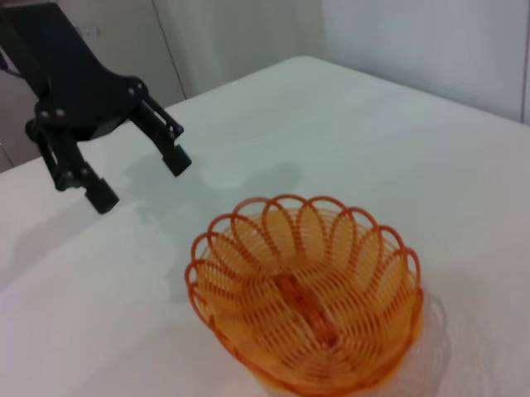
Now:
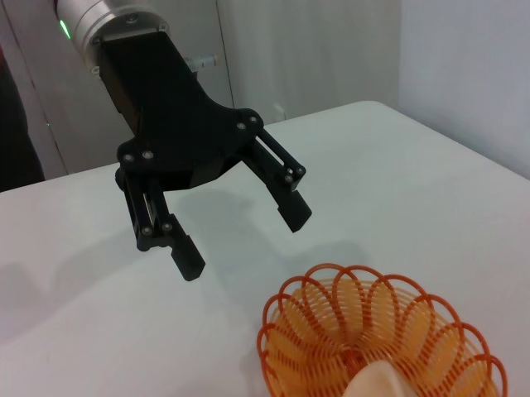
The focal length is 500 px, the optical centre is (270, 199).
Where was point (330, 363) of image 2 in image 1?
[264, 287]
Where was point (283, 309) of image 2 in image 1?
[213, 246]
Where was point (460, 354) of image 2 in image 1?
[381, 254]
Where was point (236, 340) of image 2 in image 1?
[179, 290]
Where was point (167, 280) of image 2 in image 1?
[109, 249]
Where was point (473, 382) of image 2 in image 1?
[394, 277]
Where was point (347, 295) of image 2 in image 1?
[277, 226]
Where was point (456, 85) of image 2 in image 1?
[378, 25]
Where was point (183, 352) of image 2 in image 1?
[127, 310]
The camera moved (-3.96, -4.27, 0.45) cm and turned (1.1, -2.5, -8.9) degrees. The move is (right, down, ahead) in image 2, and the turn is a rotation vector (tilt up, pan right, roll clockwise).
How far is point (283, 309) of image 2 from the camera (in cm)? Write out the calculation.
In image 1: (213, 246)
Lens distortion: small
Without the rotation = (213, 246) rotated by (-1.1, 2.5, 8.9) degrees = (228, 248)
Parallax in y = 248 - 309 = -61 px
Pixels from centre = 248 - 199 = 49 px
Depth = (focal length * move down - pixels from centre * move ahead) / parallax = (500 * (-4.27) - 49 * 0.45) / (-61) = (-2135 - 22.05) / (-61) = -2157.05 / (-61) = 35.4 cm
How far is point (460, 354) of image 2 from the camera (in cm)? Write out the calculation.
In image 1: (381, 254)
Lens distortion: small
Without the rotation = (381, 254) rotated by (-1.1, 2.5, 8.9) degrees = (394, 283)
Parallax in y = 283 - 354 = -71 px
Pixels from centre = 283 - 199 = 84 px
Depth = (focal length * move down - pixels from centre * move ahead) / parallax = (500 * (-4.27) - 84 * 0.45) / (-71) = (-2135 - 37.8) / (-71) = -2172.8 / (-71) = 30.6 cm
